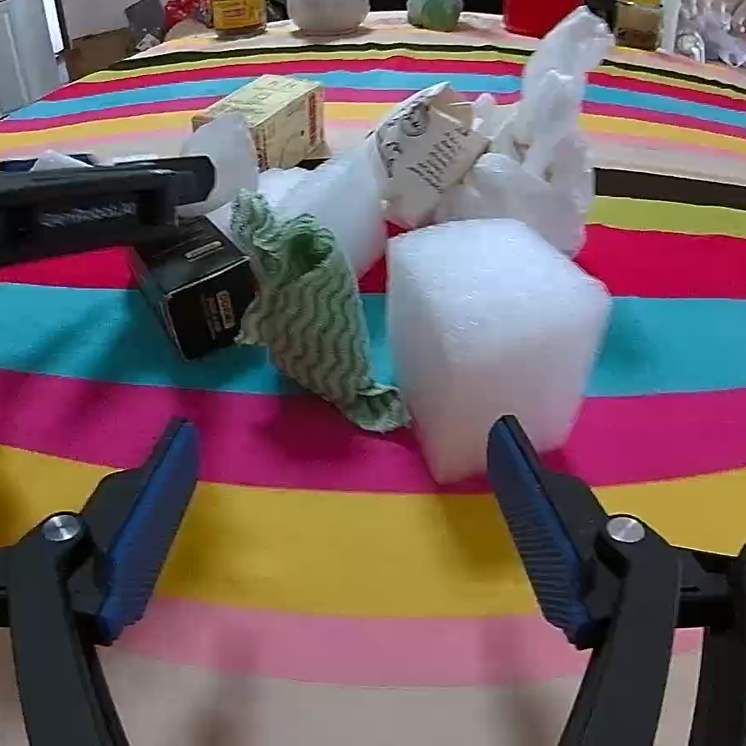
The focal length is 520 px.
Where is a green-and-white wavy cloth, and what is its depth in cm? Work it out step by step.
Pixel: (304, 314)
Opposite edges: (251, 193), (334, 404)
Span in pixels = sqrt((334 - 251)**2 + (404 - 193)**2) = 227 px
Physical span ~ 8.2 cm
Depth = focal length * physical span / span in pixels = 520 * 8.2 / 227 = 18.8 cm
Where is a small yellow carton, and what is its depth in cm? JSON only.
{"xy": [286, 110], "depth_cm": 32.9}
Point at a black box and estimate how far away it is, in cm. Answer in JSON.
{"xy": [194, 279], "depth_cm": 19.9}
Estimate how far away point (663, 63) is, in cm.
65.4
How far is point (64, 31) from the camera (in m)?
3.35
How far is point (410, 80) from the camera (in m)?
0.52
